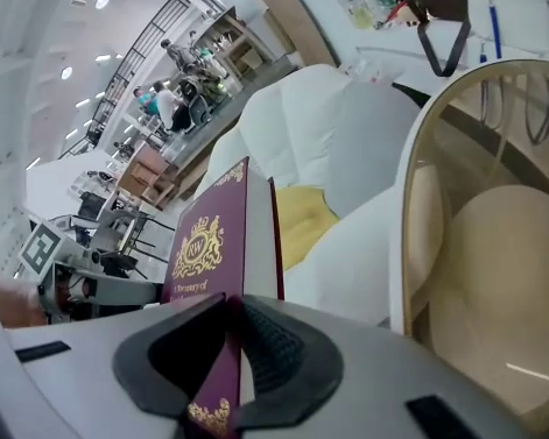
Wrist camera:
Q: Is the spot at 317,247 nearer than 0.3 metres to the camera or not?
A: no
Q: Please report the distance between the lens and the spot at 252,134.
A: 64.6 centimetres
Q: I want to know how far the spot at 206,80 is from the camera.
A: 206.4 centimetres
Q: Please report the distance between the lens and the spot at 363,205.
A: 37.1 centimetres
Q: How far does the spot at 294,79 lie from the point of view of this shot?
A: 47.5 centimetres
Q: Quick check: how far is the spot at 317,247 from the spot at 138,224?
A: 160.2 centimetres
